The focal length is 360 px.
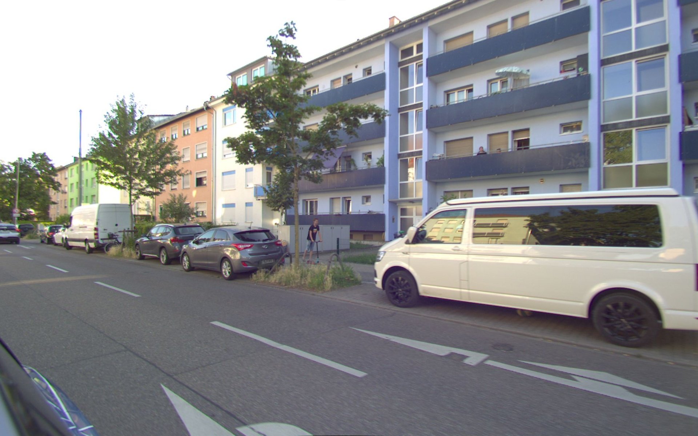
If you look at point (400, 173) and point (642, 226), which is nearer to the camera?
point (642, 226)

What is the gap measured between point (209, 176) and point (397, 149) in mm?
20713

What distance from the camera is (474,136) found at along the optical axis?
746 inches

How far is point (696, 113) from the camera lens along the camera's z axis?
13558 millimetres

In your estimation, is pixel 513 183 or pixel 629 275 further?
pixel 513 183

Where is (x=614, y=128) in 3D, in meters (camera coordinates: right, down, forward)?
(11.28, -3.58, 15.13)

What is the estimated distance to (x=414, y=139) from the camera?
2145 centimetres

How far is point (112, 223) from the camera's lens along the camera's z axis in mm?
19106

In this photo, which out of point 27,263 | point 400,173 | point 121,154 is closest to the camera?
point 27,263

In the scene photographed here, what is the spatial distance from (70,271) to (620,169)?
20.7 metres

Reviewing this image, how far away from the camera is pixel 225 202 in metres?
32.9

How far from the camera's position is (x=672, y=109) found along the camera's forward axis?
13.4 meters

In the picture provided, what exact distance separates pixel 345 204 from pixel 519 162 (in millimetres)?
12074

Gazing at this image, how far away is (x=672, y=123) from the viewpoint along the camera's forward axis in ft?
43.8

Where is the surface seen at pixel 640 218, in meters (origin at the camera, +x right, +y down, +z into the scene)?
(3.83, 0.02, 4.69)

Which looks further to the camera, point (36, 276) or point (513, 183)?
point (513, 183)

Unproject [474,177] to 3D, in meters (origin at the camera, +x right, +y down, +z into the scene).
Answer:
(6.71, -1.94, 18.58)

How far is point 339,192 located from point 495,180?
10598 millimetres

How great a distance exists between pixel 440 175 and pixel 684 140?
9345 mm

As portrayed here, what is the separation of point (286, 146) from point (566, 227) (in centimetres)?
688

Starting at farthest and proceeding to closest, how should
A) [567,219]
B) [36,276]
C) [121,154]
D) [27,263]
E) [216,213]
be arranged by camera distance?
[216,213]
[121,154]
[27,263]
[36,276]
[567,219]

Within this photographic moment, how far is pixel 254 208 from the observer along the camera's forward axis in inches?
1179

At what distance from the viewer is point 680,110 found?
13074 millimetres
